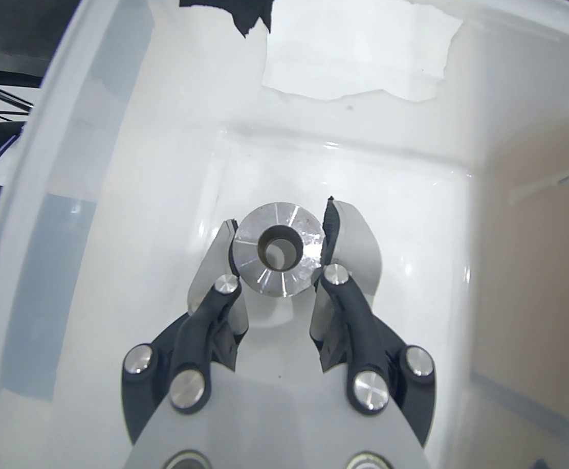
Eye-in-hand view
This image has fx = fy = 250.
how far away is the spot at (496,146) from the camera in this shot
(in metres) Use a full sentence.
The camera is separated from the spot at (496,146) by 0.129 meters.

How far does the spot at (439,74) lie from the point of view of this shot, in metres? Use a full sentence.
In camera coordinates, the spot at (439,74) has a depth of 0.094 meters.

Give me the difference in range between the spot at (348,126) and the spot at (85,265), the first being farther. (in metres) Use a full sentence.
The depth of the spot at (348,126) exceeds that of the spot at (85,265) by 0.062 meters.

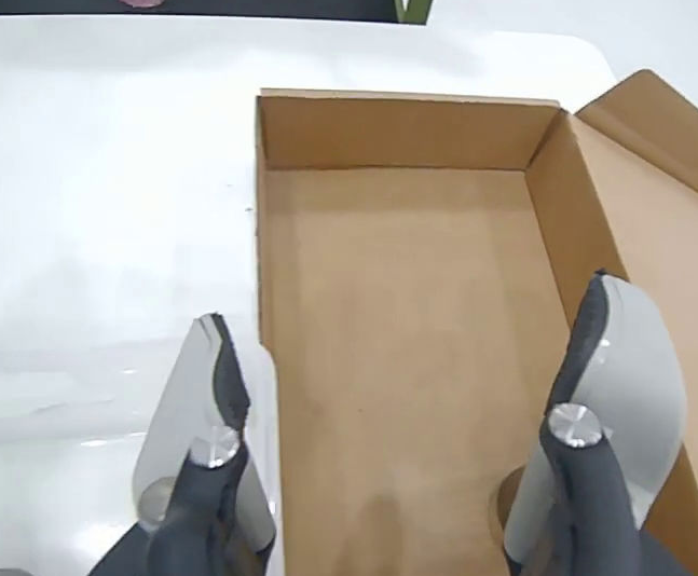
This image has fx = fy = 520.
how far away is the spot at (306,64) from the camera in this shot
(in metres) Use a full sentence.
The camera is separated from the spot at (306,64) by 0.450 meters.

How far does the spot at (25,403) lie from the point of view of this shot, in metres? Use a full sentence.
In camera coordinates, the spot at (25,403) has a depth of 0.253 meters.

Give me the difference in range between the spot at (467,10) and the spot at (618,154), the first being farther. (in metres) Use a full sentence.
The depth of the spot at (467,10) exceeds that of the spot at (618,154) by 1.173 meters.

